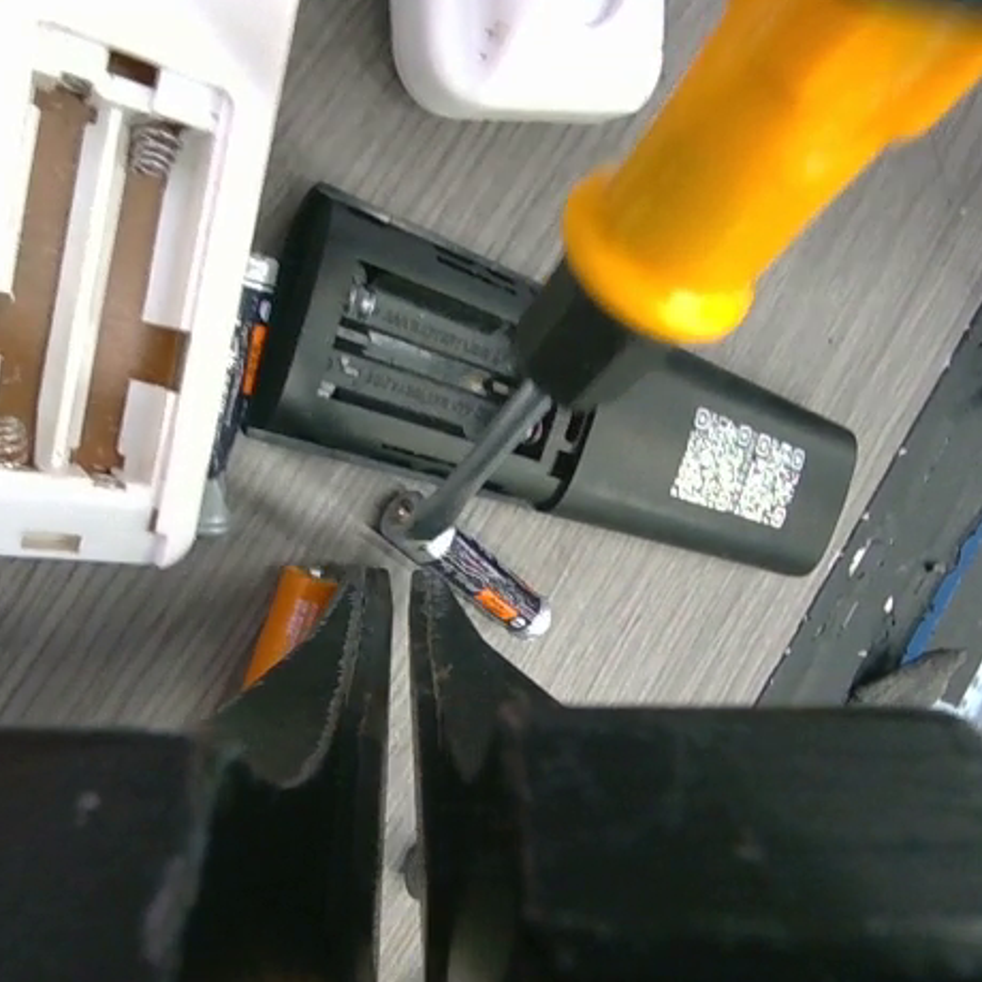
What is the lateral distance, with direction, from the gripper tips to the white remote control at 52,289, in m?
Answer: For the white remote control at 52,289: 0.041 meters left.
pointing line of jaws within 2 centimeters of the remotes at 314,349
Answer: no
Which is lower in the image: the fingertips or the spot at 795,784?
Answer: The spot at 795,784 is lower in the image.
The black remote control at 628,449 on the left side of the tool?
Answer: no
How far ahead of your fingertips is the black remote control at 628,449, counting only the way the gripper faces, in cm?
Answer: Still 2.7 centimeters.
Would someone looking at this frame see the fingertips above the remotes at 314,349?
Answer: No.
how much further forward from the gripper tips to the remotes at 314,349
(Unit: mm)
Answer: Something like 14 millimeters.
